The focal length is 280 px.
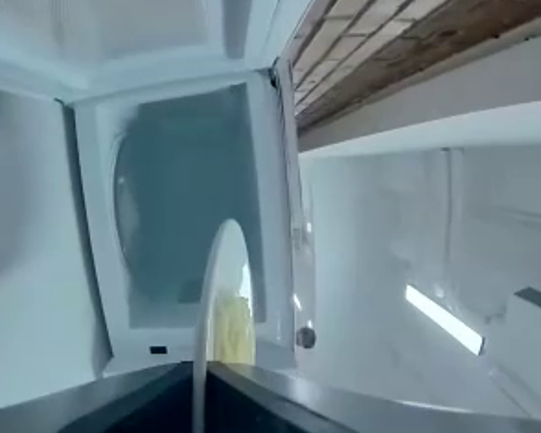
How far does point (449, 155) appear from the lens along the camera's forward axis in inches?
92.62

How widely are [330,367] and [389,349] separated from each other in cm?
83.7

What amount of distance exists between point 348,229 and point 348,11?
3.43 metres

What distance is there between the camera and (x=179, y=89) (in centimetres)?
29.0

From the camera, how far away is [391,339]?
139.08 inches

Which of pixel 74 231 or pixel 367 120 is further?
pixel 367 120

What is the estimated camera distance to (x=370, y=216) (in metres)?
3.61

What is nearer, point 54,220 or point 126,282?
point 54,220

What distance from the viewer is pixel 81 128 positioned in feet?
0.88

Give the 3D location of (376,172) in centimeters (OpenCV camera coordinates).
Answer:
(136.5, -56.0, 360.6)

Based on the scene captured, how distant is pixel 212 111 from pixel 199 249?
0.534 ft

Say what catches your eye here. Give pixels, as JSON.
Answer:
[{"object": "food", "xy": [238, 317]}, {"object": "plate", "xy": [210, 295]}]

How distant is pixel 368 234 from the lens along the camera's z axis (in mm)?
3618

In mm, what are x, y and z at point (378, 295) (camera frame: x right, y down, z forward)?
(1427, 1009, 3602)

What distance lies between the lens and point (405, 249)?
3203mm

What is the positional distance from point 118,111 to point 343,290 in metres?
3.75

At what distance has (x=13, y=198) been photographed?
0.18m

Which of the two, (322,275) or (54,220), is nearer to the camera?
(54,220)
